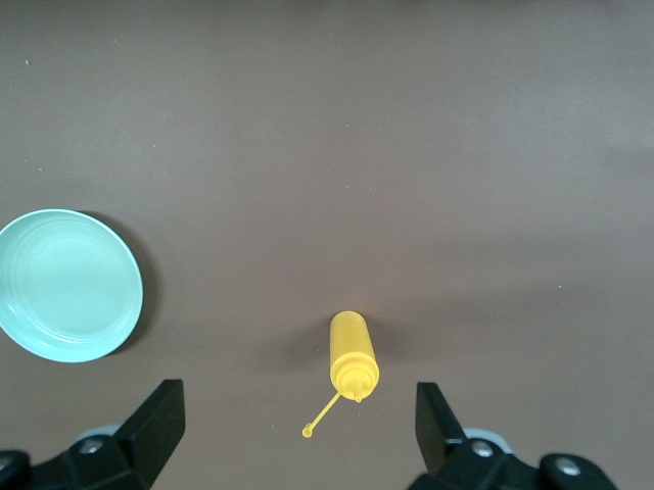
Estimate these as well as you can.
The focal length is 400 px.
Determine whether point (309,194) is positioned at a distance of less than 71 centimetres from the camera. Answer: yes
Compute the depth of point (107,237) in camera coordinates. Reply in plain English. Answer: Somewhere near 49 centimetres.
Let me know the depth of point (170,270). Reply in plain English. Answer: Looks like 51 centimetres.
Say how far point (309,194) is from point (419,187). Reply in plain English. Answer: Around 14 centimetres, point to point.
